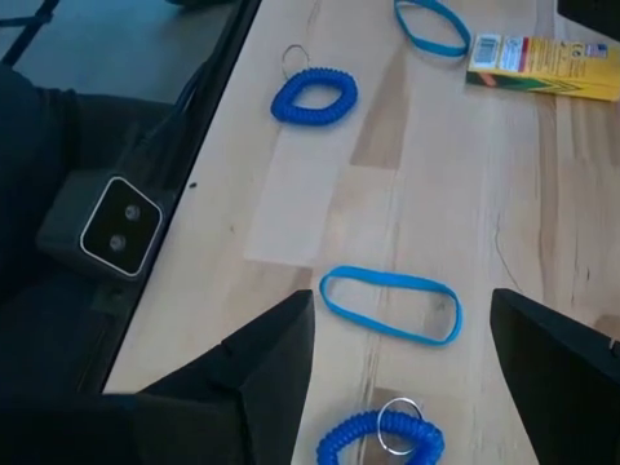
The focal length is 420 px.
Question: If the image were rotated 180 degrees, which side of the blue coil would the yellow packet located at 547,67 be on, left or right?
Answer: left

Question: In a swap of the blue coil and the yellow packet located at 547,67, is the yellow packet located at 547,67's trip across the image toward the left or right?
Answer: left

